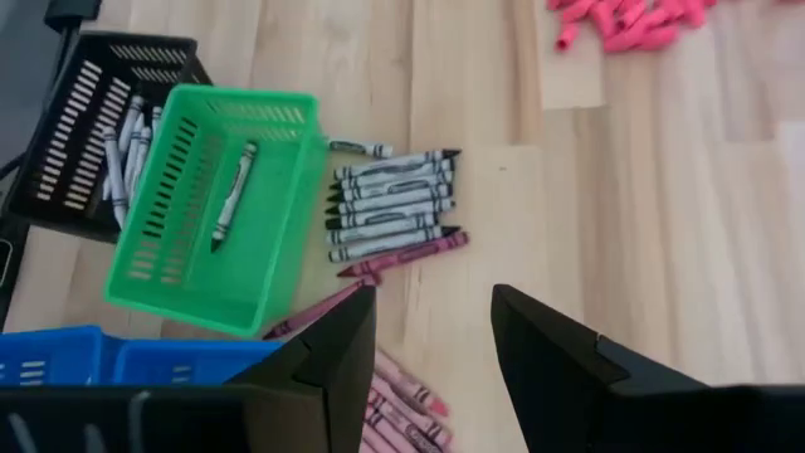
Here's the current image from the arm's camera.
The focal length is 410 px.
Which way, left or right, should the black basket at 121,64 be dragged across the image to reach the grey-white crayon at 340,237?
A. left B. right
B
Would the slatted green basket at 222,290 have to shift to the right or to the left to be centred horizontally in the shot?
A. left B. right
B
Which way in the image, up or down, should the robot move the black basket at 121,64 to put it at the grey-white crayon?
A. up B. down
B
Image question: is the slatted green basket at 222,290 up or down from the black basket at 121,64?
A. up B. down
B
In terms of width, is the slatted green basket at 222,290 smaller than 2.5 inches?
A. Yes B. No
B
